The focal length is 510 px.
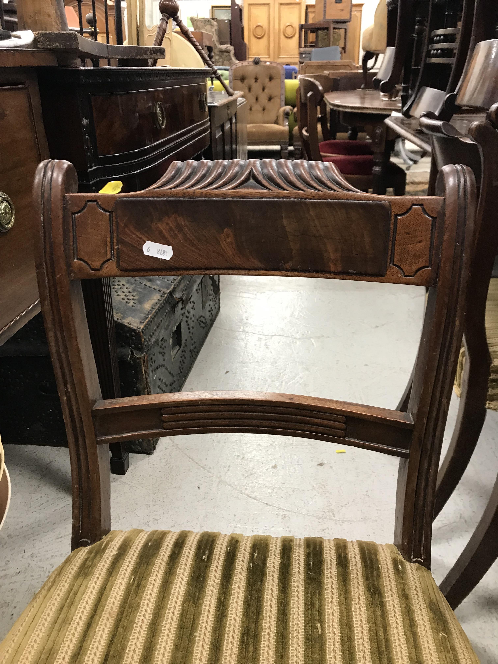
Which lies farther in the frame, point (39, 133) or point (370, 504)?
point (370, 504)

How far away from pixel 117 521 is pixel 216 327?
1136mm

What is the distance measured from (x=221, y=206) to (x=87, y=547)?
19.2 inches

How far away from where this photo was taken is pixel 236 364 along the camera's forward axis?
6.61 ft

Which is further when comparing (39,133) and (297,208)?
(39,133)

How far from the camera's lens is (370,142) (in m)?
2.91

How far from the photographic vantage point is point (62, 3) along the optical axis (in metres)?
1.08

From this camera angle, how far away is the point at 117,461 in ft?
4.80

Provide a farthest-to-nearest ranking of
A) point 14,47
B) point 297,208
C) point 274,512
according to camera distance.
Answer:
1. point 274,512
2. point 14,47
3. point 297,208

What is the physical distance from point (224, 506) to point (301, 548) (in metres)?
0.72

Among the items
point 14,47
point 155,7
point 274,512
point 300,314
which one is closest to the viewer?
point 14,47

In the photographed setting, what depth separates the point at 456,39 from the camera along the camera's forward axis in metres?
1.68

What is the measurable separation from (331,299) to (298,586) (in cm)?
206

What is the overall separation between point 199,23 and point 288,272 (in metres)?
8.82

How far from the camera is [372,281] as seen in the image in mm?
629

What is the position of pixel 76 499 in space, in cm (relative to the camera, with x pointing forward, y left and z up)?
(70, 24, -23)

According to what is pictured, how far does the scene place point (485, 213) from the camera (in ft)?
2.80

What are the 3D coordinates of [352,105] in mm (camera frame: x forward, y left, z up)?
(2568, -524, 1143)

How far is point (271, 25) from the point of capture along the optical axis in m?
9.88

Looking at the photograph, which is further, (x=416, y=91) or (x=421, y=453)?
(x=416, y=91)

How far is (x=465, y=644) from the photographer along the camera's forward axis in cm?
58

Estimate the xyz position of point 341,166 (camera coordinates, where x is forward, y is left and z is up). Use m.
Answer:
(2.94, -0.53, 0.96)

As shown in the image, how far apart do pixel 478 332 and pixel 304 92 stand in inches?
93.8
